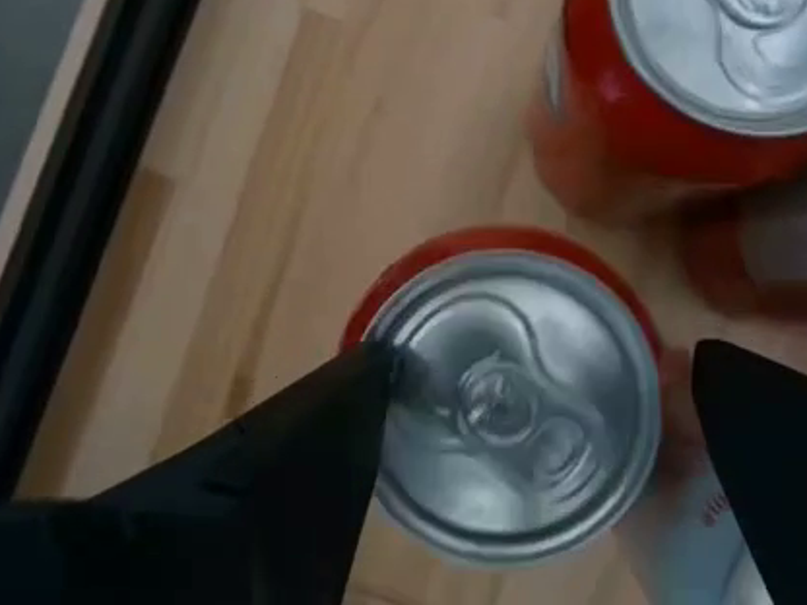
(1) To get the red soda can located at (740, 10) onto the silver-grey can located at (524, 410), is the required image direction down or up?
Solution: down
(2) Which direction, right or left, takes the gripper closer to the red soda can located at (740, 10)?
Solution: right
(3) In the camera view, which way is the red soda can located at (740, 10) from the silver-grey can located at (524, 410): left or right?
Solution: right
